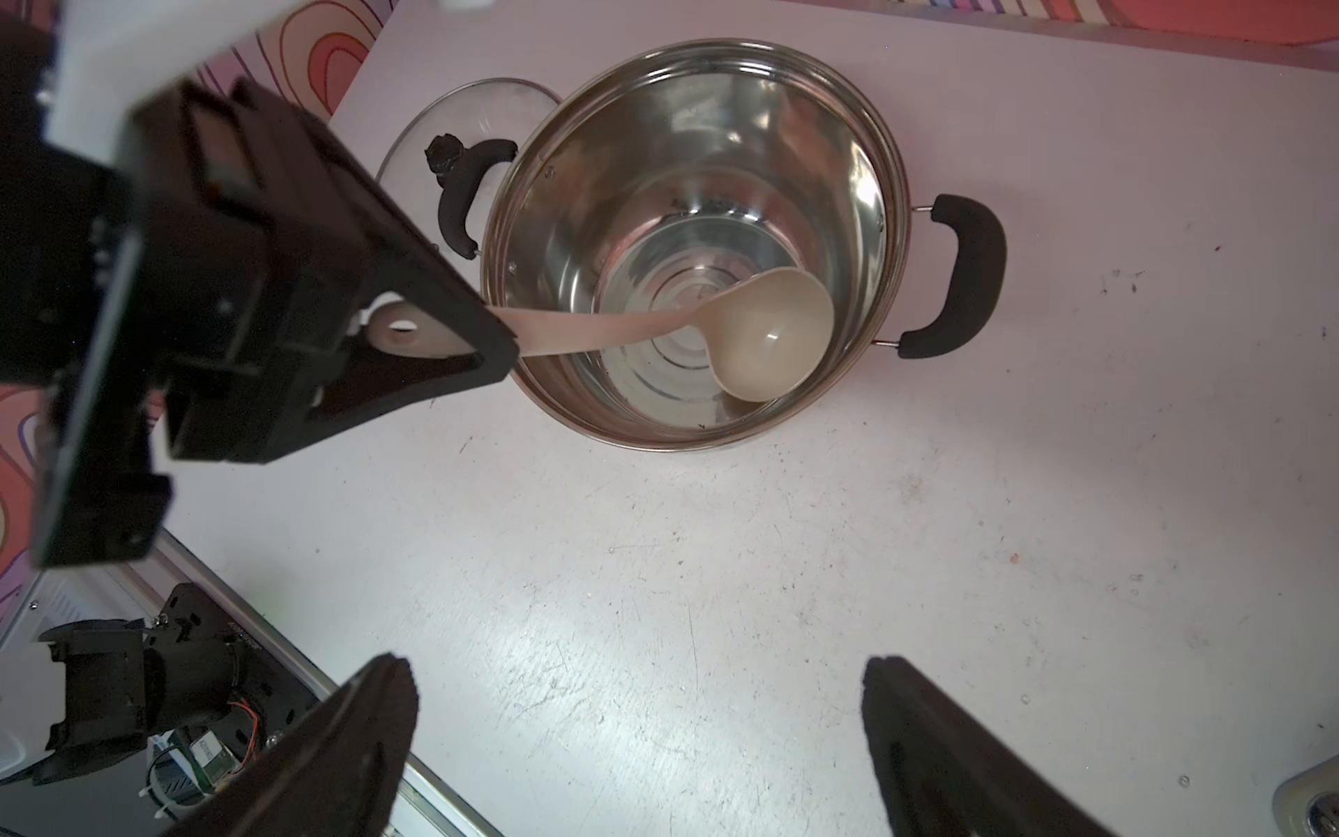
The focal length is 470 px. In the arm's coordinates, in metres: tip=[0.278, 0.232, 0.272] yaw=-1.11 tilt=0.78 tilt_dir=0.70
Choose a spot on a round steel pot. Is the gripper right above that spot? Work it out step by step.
Round steel pot: pixel (713, 167)
Where the gripper would land: (728, 600)
Offset right in the picture ≈ 0.004 m
Offset up in the picture ≈ 0.307 m
Picture right, in the arm's axes = (cos(yaw), sin(yaw)) = (cos(-1.11), sin(-1.11)) = (0.445, -0.896)
Picture up, in the arm's axes = (-sin(yaw), cos(yaw)) = (0.896, 0.445)
Move = offset right · picture right + offset up · picture up = 0.004 · (0.445, -0.896) + 0.307 · (0.896, 0.445) = (0.277, 0.133) m
Goal = tip + move = (0.278, 0.232) + (0.277, 0.133) = (0.555, 0.365) m
Length of the move = √(0.277² + 0.133²) = 0.307 m
Lined up (within 0.02 m)? 0.307 ≥ 0.02, so no
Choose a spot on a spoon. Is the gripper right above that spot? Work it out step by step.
Spoon: pixel (764, 323)
Where the gripper would land: (728, 600)
Offset right in the picture ≈ 0.035 m
Offset up in the picture ≈ 0.175 m
Picture right, in the arm's axes = (cos(yaw), sin(yaw)) = (cos(-1.11), sin(-1.11)) = (0.445, -0.896)
Picture up, in the arm's axes = (-sin(yaw), cos(yaw)) = (0.896, 0.445)
Move = offset right · picture right + offset up · picture up = 0.035 · (0.445, -0.896) + 0.175 · (0.896, 0.445) = (0.172, 0.047) m
Goal = tip + move = (0.278, 0.232) + (0.172, 0.047) = (0.450, 0.279) m
Length of the move = √(0.172² + 0.047²) = 0.178 m
Lined up (within 0.02 m)? 0.178 ≥ 0.02, so no
